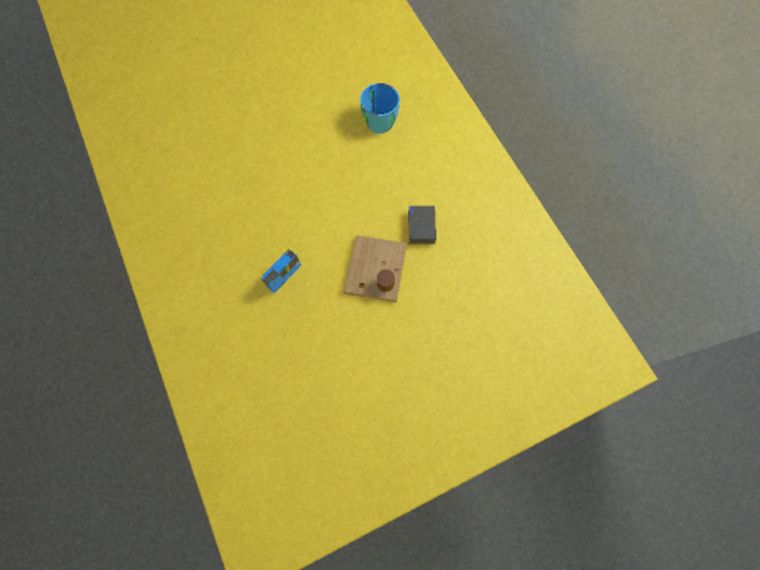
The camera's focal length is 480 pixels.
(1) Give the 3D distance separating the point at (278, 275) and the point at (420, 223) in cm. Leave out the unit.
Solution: 24.0
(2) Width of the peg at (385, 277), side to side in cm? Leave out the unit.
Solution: 2.7
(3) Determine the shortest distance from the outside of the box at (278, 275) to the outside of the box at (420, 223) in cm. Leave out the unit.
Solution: 17.8
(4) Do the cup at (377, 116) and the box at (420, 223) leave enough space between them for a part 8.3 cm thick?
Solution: Yes
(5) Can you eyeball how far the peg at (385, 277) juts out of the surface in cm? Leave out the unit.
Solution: 2.8
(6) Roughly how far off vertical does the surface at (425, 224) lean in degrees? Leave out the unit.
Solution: 90
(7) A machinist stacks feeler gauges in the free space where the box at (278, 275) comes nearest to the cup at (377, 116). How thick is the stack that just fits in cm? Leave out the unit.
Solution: 26.6
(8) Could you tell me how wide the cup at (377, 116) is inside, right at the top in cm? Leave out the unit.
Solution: 6.2
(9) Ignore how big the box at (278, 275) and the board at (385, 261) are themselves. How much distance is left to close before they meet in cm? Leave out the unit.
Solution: 7.8
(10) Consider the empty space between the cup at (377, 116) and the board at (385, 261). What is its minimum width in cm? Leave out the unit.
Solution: 19.9
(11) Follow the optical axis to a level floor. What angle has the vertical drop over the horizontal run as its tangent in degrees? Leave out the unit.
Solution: 71
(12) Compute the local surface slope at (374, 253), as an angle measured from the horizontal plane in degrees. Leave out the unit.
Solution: 0
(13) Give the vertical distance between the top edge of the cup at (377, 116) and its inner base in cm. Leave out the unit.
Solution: 5.9
